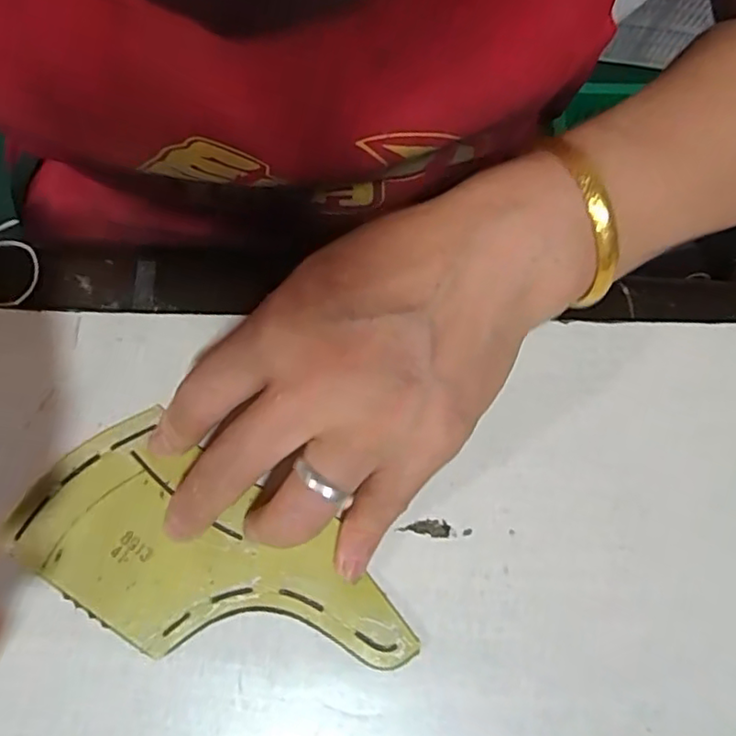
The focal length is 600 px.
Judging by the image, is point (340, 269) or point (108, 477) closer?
point (340, 269)

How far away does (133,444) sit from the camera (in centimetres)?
23.6

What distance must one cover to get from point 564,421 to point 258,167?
0.160 metres

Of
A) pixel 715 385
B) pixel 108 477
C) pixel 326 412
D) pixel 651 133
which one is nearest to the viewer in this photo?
pixel 326 412

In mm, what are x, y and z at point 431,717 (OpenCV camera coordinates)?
(21, 123, 230)

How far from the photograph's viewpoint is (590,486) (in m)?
0.256

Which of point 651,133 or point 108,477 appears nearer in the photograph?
point 651,133

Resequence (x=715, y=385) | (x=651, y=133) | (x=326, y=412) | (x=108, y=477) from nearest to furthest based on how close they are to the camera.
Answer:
1. (x=326, y=412)
2. (x=651, y=133)
3. (x=108, y=477)
4. (x=715, y=385)

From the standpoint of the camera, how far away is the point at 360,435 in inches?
7.43

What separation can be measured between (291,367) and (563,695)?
0.157 m

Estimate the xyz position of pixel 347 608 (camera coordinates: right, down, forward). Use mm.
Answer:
(-9, 87, 231)

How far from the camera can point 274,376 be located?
191 mm

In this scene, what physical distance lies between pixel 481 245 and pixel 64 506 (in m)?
0.181

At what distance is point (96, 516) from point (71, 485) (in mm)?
16

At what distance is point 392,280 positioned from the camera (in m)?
0.196

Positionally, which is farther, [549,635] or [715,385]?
[715,385]

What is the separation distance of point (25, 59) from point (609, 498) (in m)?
0.258

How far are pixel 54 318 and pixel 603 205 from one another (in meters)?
0.217

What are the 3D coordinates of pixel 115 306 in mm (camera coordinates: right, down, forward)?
(-112, -28, 257)

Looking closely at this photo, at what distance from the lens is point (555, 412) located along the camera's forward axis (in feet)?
0.849

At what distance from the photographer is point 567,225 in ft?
0.664

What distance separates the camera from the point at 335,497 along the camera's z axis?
0.190 meters

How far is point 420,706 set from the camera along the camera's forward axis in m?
0.230
